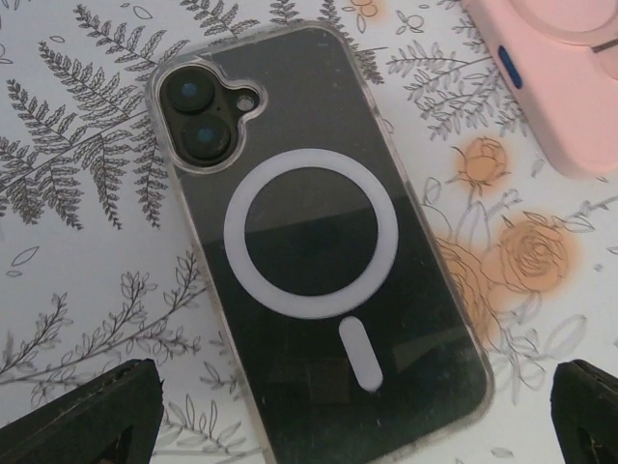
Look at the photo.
In the actual world, the spot at (151, 266) is how far from the spot at (541, 292)?
13.7 cm
How far from the camera would you say the spot at (199, 276) is?
14.5 cm
How far into the scene is the spot at (604, 284), counting from the camera?
14.4 cm
How far into the scene is the spot at (541, 292), counting from the camera?
14.4 cm
Depth of the spot at (482, 218) from the viewer?
15.0 cm
Along the viewing direction, how far away is the spot at (151, 266)?
14.6 cm
Distance of the spot at (153, 159) relative to the spot at (499, 377)?
14.3 cm
